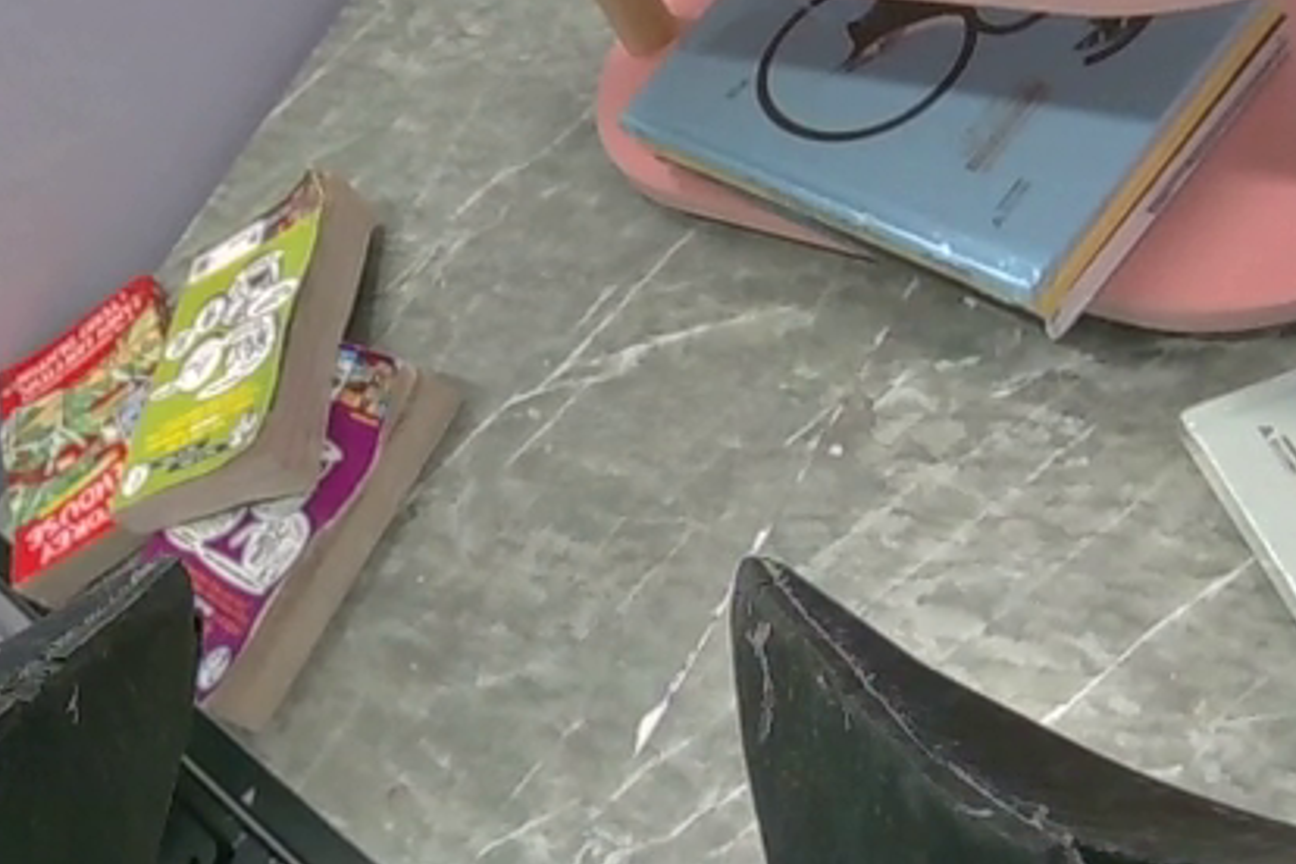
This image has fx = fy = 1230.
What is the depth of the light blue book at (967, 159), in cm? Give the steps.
Real size: about 21.0 cm
Edge pixels: (657, 150), (1189, 166)
Apparent size = sqrt((1189 - 657)^2 + (166 - 150)^2) = 532 px
Distance from the camera = focal length * real size / apparent size = 1230 * 21.0 / 532 = 48.6 cm
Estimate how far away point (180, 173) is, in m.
0.879
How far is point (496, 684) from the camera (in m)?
0.556
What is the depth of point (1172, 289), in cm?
45.0
